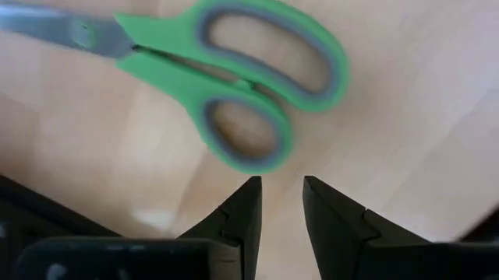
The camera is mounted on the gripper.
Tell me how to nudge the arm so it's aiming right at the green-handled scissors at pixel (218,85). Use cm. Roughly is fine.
3 cm to the left, 4 cm up.

